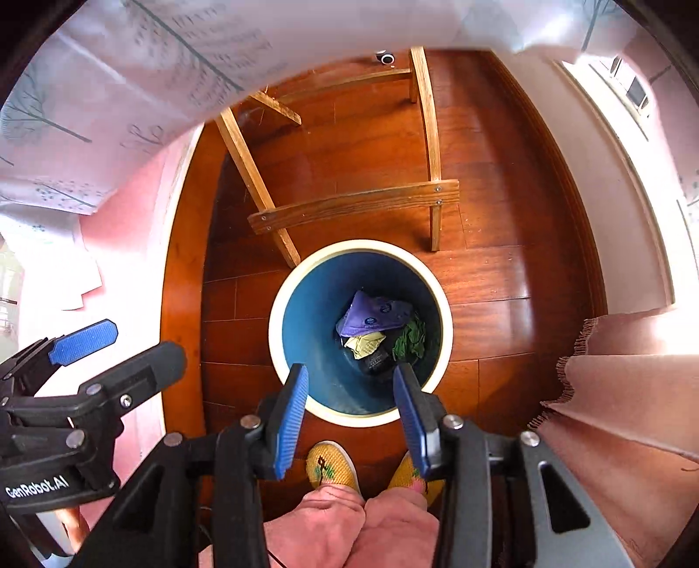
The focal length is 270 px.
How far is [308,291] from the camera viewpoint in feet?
1.301

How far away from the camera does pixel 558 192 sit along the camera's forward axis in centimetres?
50.1

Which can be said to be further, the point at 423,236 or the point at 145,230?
the point at 423,236

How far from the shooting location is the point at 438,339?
13.30 inches

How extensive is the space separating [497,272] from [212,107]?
579 mm

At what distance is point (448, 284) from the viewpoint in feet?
1.796

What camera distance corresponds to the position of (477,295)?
528mm

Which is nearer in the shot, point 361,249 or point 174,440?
point 174,440

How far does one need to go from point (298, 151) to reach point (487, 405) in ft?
2.825

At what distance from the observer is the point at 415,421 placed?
3.16 inches

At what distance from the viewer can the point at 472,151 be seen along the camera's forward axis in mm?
580

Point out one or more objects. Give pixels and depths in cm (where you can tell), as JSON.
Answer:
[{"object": "pink fringed rug", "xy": [612, 393]}, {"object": "green scrap", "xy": [411, 339], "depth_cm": 50.9}, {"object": "purple plastic wrapper", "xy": [376, 317], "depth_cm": 51.8}, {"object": "crossbar", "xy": [354, 203], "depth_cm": 46.5}, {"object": "yellow scrap", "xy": [365, 343], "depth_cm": 53.7}, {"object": "patterned white tablecloth", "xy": [131, 88]}]

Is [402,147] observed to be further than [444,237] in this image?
Yes

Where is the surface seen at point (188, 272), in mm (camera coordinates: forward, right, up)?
(658, -461, 80)

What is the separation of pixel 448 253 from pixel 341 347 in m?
0.308

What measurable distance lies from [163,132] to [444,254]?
55.2 centimetres

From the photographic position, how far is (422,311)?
44.9cm

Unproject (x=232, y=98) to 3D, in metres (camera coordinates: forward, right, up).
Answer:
(0.112, -0.069, 0.118)
